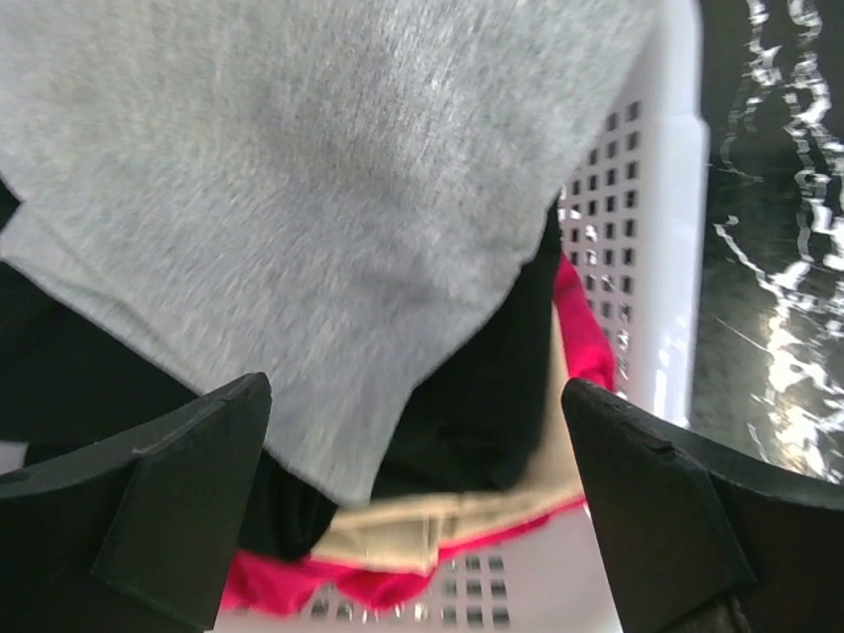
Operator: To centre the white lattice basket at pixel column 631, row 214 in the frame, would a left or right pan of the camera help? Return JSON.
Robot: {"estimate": "right"}
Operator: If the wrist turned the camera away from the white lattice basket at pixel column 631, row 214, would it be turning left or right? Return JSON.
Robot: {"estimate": "left"}
